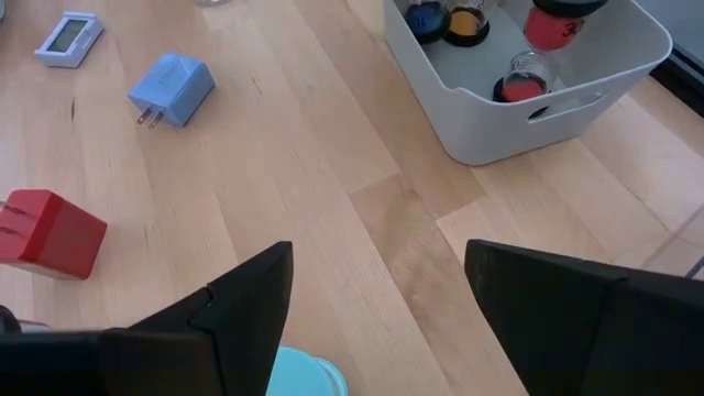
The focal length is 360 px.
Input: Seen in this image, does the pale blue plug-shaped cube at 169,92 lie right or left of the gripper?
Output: left
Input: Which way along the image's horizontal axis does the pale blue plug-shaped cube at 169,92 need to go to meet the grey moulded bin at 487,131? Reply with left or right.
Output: right
